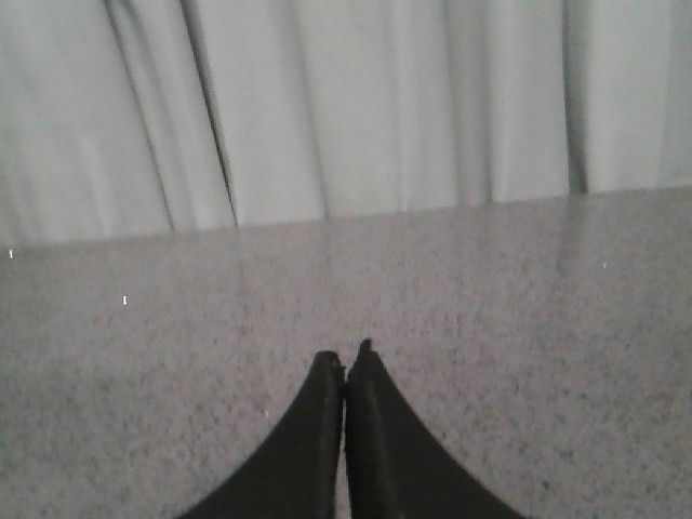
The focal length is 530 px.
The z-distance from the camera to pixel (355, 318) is 40 cm.
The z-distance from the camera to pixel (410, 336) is 37 cm.
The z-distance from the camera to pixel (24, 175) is 58 cm.
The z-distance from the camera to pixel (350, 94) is 58 cm.
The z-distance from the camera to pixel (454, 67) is 58 cm.
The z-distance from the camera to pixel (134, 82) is 56 cm.
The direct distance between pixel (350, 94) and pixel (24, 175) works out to 37 cm.
